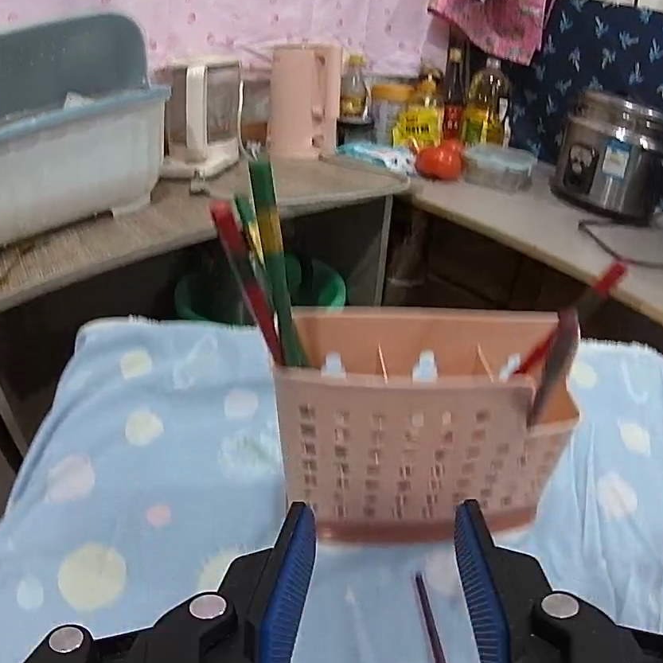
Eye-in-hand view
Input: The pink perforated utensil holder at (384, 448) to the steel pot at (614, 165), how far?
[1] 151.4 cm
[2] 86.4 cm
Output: 2
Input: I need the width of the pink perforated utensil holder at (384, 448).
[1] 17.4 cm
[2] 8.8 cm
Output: 1
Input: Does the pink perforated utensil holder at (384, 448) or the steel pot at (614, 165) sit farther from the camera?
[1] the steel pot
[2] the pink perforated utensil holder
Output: 1
